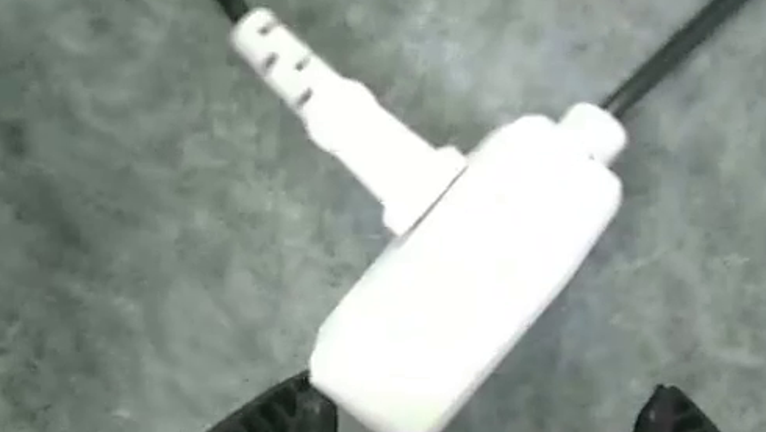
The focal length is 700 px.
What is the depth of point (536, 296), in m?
0.104
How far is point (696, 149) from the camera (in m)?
0.121
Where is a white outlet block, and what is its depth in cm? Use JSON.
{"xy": [466, 285], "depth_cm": 10.4}
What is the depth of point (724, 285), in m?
0.125
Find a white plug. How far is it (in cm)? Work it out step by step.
Position in the image: (350, 121)
Opposite edges: (233, 23), (435, 200)
Size in pixels = sqrt((435 - 233)**2 + (200 - 23)**2) = 269 px
True size ~ 3.9 cm
Depth = focal length * true size / size in pixels = 700 * 3.9 / 269 = 10.1 cm
